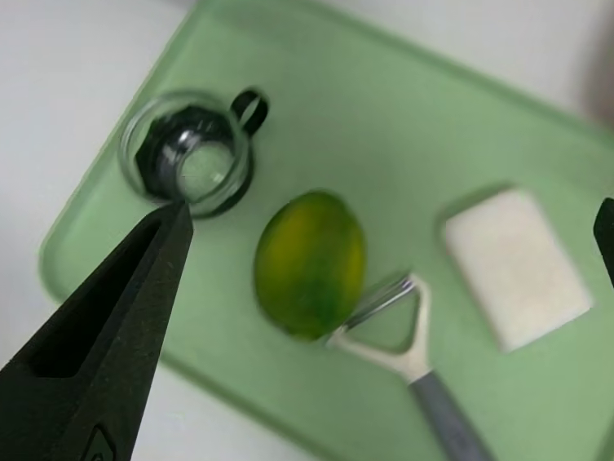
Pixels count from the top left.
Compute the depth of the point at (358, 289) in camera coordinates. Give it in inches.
11.8 in
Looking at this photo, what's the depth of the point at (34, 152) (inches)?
15.6 in
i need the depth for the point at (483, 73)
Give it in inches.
13.8 in
